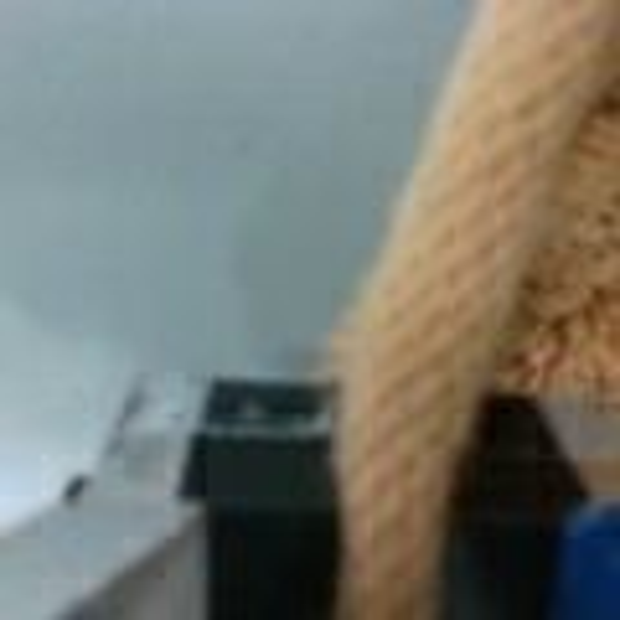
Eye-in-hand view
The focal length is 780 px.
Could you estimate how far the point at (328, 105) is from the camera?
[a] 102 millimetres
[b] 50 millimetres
b
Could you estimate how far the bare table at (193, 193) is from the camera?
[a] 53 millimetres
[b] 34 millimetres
a
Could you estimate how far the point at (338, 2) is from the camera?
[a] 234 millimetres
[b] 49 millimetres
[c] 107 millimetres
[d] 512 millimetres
b
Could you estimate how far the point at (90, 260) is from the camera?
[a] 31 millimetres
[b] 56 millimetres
b
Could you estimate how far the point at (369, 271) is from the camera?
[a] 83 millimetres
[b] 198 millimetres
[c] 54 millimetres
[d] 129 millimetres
c
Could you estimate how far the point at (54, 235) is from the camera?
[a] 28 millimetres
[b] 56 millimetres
b
